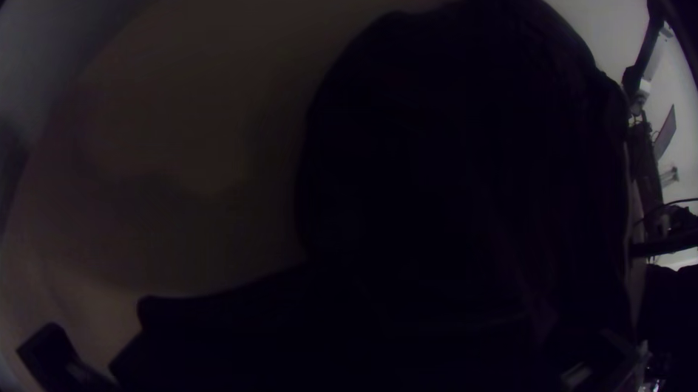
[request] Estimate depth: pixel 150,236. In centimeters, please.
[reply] Around 9.3 cm.
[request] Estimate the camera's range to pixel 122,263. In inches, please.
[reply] Looks like 3.4 in.
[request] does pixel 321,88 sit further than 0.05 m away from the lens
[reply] yes
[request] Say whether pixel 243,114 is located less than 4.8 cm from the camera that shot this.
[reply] no
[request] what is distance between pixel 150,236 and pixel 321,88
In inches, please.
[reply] About 4.6 in apart.
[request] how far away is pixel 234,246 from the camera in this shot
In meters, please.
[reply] 0.103 m, roughly.
